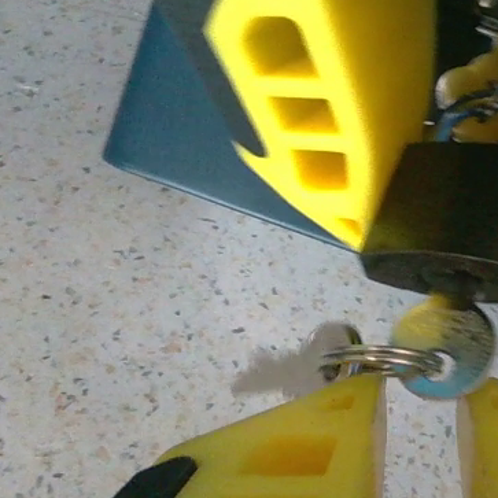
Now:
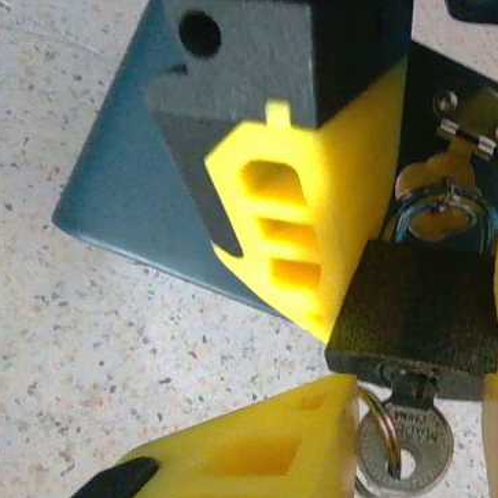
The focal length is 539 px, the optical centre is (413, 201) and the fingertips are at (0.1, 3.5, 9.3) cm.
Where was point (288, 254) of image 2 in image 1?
[309, 142]
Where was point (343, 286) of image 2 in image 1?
[376, 183]
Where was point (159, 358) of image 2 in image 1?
[232, 309]
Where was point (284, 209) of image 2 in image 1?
[296, 82]
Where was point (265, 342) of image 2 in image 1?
[334, 294]
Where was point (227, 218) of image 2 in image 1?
[240, 105]
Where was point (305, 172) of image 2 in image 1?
[309, 26]
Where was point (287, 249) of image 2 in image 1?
[306, 135]
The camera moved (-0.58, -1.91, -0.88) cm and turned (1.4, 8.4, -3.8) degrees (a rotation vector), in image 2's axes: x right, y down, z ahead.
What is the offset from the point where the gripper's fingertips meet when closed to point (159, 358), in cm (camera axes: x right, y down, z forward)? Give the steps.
Same point in image 1: (232, 309)
Lens distortion: small
Corrected for the turn = (232, 309) rotated by (-1.4, -8.4, 3.8) degrees = (130, 314)
Shift in y = 314 - 358 = -44 px
Pixels from centre = 314 - 201 = 113 px
Depth = (focal length * move down - pixels from centre * move ahead) / shift = (539 * (-1.91) - 113 * (-0.88)) / (-44) = (-1029.49 - (-99.44)) / (-44) = -930.05 / (-44) = 21.1 cm
Right of the camera = (x - centre x) * depth / focal length = (159 - 413) * 21.1 / 539 = -9.9 cm
Down from the camera = (y - centre y) * depth / focal length = (358 - 201) * 21.1 / 539 = 6.1 cm
Offset = (right, down, depth) - fingertips = (-9.9, 6.1, 21.1) - (0.1, 3.5, 9.3) = (-10.0, 2.6, 11.8) cm
Is that point where the fingertips would close? no
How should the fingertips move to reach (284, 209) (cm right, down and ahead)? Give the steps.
Same point in image 1: (296, 82)
Lens distortion: small
Corrected for the turn = (296, 82) rotated by (-1.4, -8.4, 3.8) degrees = (219, 81)
Shift in y = 81 - 209 = -128 px
Pixels from centre = 81 - 201 = -120 px
Depth = (focal length * move down - pixels from centre * move ahead) / shift = (539 * (-1.91) - (-120) * (-0.88)) / (-128) = (-1029.49 - 105.6) / (-128) = -1135.09 / (-128) = 8.9 cm
Right of the camera = (x - centre x) * depth / focal length = (284 - 413) * 8.9 / 539 = -2.1 cm
Down from the camera = (y - centre y) * depth / focal length = (209 - 201) * 8.9 / 539 = 0.1 cm
Offset = (right, down, depth) - fingertips = (-2.1, 0.1, 8.9) - (0.1, 3.5, 9.3) = (-2.2, -3.4, -0.4) cm
Is that point where the fingertips would close? no
